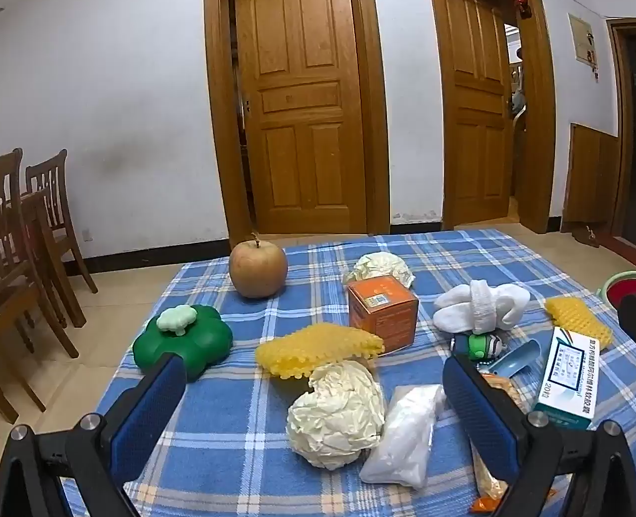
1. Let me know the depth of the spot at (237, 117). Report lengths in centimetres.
Approximately 176.8 cm.
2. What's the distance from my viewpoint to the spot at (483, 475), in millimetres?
That's 123 mm.
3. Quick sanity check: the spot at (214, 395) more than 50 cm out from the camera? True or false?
False
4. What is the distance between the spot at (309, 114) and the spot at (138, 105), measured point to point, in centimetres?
Looks like 109.7 cm.
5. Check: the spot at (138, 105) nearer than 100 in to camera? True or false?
True
